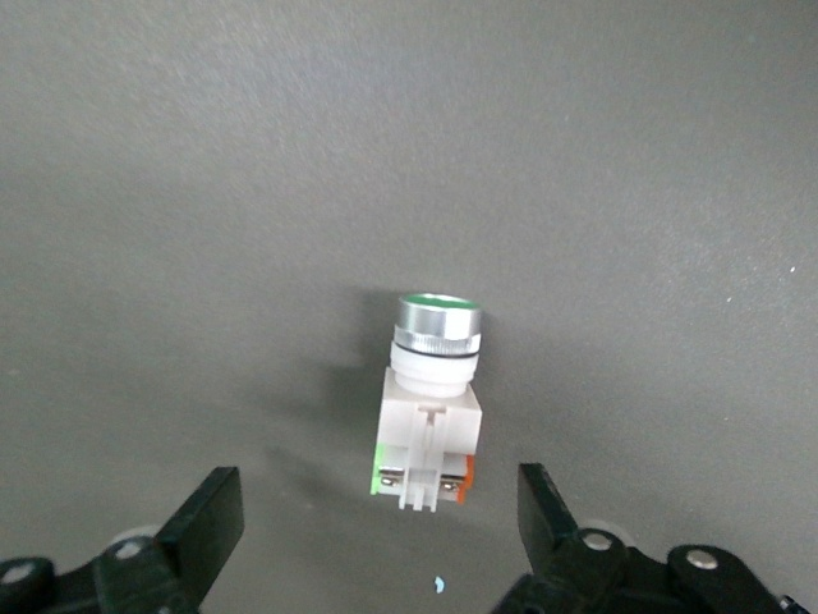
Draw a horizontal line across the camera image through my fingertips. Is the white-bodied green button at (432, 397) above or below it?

above

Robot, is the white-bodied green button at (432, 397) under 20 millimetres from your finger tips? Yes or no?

no

